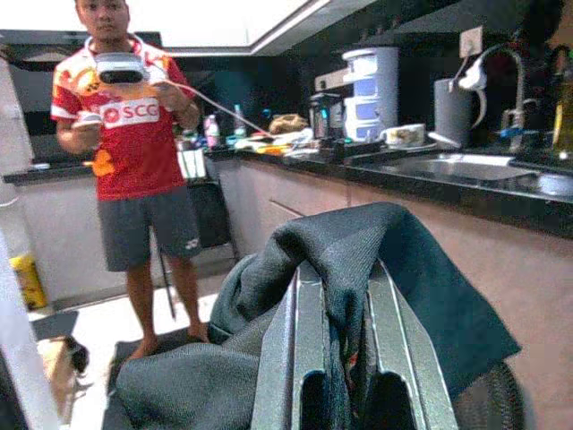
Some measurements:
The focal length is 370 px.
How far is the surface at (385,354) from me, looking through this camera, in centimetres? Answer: 6.4 cm.
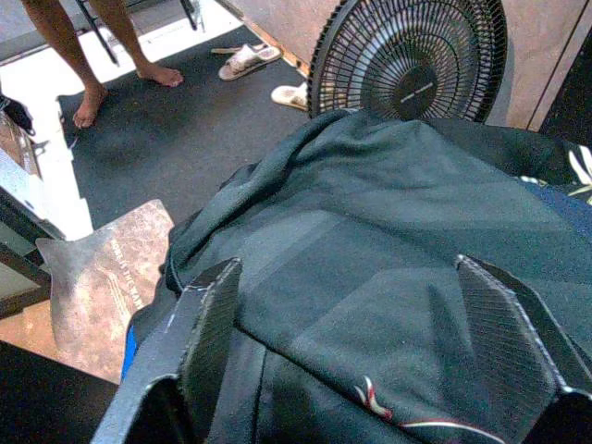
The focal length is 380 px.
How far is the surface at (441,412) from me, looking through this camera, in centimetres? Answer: 12.2 cm.
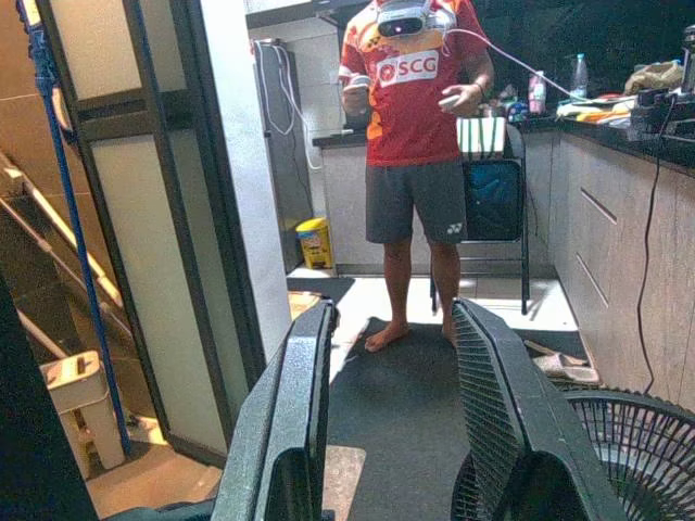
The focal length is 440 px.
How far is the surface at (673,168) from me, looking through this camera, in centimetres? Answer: 76.1 cm.
